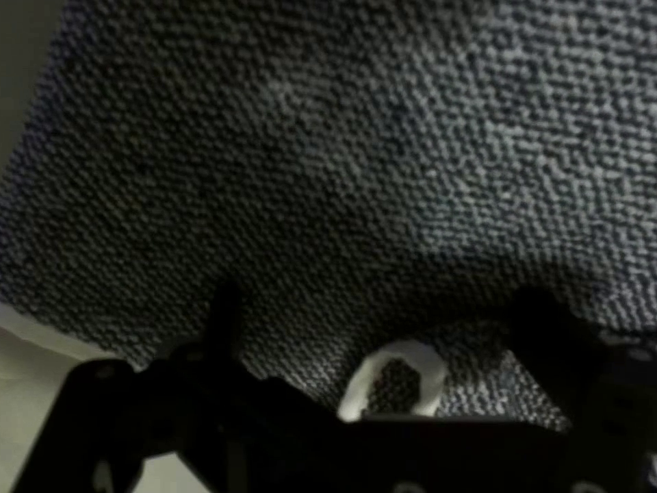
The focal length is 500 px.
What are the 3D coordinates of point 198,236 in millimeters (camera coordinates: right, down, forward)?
(-38, -3, 144)

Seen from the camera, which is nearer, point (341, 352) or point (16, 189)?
point (16, 189)

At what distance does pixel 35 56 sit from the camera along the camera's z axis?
13.5 centimetres

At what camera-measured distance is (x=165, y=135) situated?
131 millimetres

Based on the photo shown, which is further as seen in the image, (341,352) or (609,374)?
(341,352)

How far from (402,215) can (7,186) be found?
0.11 metres

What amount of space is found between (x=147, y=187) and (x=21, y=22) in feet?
0.18

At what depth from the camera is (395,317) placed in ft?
0.52

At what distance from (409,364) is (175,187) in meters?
0.09

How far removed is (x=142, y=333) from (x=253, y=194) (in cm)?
6.0

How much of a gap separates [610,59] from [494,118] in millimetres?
28

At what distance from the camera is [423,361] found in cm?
15.9

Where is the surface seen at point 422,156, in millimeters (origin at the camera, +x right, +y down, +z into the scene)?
(25, -24, 136)

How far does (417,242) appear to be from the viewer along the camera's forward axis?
0.15m

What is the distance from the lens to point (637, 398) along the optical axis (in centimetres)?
9.8

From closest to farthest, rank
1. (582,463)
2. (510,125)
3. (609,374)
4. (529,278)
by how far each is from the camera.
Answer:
(582,463), (609,374), (510,125), (529,278)

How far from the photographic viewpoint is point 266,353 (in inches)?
6.38

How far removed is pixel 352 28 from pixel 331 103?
0.059 ft

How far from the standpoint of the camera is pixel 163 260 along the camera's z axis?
0.480 ft

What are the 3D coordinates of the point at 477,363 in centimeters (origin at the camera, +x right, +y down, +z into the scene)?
(4.6, 3.7, 16.3)

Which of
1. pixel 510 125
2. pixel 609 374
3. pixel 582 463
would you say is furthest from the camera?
pixel 510 125

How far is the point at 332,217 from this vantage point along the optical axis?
0.468ft
